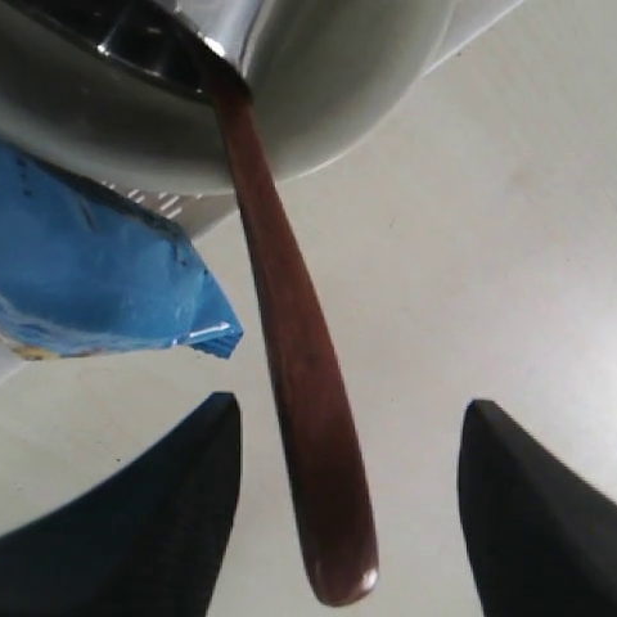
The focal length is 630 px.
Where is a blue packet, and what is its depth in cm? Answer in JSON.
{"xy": [55, 270], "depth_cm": 11.0}
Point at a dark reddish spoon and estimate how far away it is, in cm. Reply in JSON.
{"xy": [298, 386], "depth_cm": 11.5}
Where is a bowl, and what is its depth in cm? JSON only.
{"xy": [311, 116], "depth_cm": 13.9}
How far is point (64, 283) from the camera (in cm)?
11.2
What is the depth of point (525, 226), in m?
0.292
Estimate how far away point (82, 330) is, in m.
0.119
